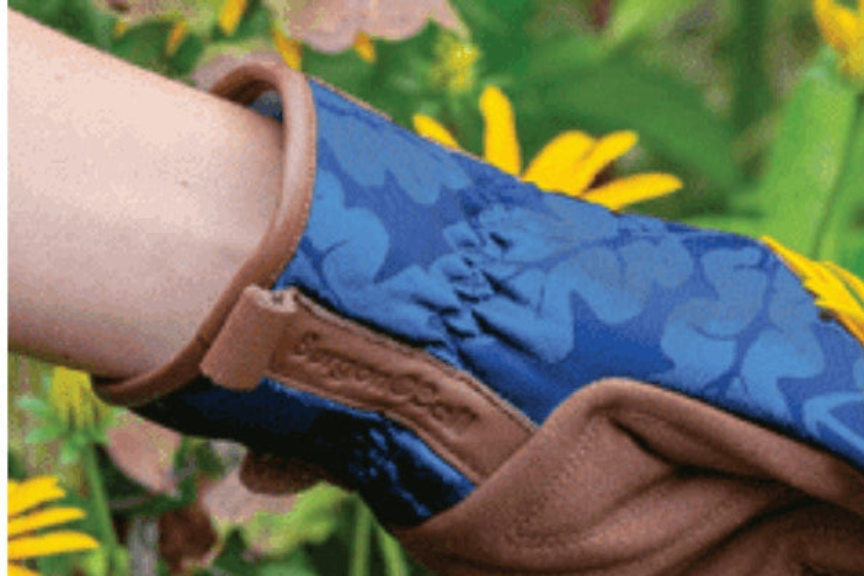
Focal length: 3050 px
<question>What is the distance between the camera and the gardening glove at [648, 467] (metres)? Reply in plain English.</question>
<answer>The camera is 0.697 m from the gardening glove at [648, 467].</answer>
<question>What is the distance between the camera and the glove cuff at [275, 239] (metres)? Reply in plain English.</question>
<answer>The camera is 0.655 m from the glove cuff at [275, 239].</answer>
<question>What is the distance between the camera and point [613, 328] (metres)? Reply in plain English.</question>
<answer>The camera is 0.685 m from point [613, 328].</answer>
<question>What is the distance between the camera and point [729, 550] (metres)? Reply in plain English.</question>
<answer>The camera is 0.733 m from point [729, 550].</answer>
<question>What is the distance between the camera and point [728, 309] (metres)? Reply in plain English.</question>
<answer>The camera is 0.695 m from point [728, 309].</answer>
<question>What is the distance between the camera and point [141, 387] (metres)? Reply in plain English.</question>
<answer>The camera is 0.668 m from point [141, 387].</answer>
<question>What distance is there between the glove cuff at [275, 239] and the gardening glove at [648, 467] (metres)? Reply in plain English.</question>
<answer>About 0.100 m.</answer>
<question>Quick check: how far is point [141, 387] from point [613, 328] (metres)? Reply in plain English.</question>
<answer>Just about 0.105 m.</answer>
